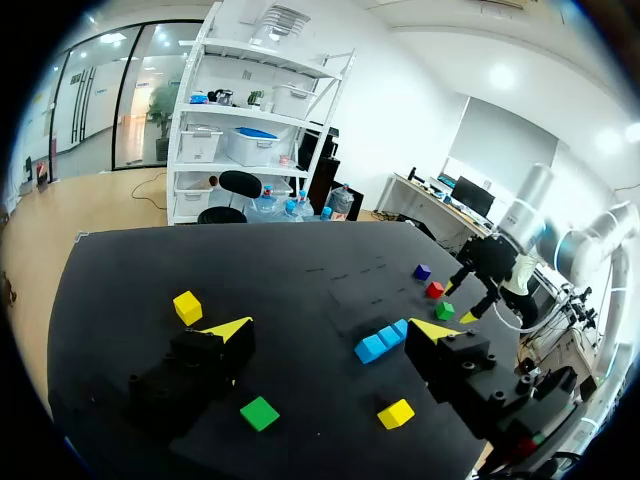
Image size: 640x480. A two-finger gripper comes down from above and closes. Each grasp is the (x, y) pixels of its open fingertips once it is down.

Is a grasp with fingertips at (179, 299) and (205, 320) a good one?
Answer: Yes

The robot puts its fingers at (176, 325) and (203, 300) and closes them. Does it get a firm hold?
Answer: Yes

